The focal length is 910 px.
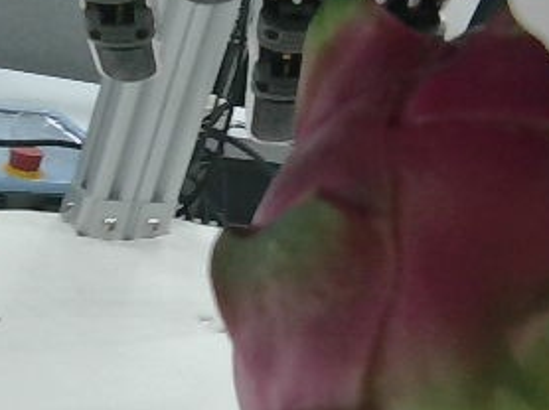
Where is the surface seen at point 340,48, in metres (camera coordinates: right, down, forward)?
(0.009, -0.022, 0.129)

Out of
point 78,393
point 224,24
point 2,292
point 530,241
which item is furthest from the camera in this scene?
point 224,24

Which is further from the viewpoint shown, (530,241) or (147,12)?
(147,12)

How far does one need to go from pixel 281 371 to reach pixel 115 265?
421mm

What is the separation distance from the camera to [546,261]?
97 mm

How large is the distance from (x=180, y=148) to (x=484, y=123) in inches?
18.02

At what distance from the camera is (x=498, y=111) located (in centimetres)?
10.7

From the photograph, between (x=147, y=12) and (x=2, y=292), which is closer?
(x=147, y=12)

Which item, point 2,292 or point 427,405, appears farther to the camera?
point 2,292

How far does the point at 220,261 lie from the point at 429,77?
3.8 cm

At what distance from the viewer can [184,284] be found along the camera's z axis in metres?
0.531

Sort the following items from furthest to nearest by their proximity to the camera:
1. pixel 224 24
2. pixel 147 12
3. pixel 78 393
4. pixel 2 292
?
1. pixel 224 24
2. pixel 2 292
3. pixel 78 393
4. pixel 147 12

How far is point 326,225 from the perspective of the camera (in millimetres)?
111

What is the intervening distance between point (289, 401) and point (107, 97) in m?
0.438

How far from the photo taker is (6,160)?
0.761m

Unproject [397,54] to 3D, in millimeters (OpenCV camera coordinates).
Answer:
(16, -20, 121)

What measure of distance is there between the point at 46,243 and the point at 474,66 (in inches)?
17.32

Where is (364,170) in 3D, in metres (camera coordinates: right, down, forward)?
(0.011, -0.004, 0.113)

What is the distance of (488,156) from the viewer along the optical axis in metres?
0.104

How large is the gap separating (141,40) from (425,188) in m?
0.121

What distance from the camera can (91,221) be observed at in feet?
1.786

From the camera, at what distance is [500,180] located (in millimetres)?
102

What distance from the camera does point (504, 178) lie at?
0.102 m
